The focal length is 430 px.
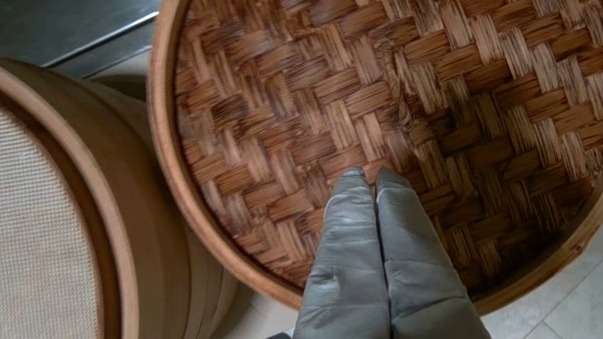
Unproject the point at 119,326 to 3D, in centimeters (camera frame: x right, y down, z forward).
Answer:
(-9.2, 8.0, 22.3)

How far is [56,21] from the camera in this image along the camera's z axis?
0.362m

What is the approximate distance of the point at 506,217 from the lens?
22.5cm

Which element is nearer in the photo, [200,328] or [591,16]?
[591,16]

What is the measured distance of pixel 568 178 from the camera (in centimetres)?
22.2

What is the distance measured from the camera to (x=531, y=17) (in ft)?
0.719

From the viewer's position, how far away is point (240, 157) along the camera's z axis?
0.244 metres

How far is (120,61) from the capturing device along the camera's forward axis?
361 mm

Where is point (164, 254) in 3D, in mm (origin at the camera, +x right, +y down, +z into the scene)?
(-74, 47, 241)

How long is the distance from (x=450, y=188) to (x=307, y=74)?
0.098m

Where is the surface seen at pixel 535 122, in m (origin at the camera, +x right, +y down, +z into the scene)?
(0.125, -0.025, 0.221)

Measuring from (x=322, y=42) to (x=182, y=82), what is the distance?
0.268ft

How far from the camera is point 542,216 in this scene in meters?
0.223

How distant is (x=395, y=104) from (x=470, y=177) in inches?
2.21

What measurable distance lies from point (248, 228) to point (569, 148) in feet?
0.595

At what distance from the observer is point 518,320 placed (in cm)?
108.8

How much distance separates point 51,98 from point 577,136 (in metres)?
0.276

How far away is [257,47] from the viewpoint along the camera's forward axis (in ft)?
0.782

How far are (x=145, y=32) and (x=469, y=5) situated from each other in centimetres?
25.2
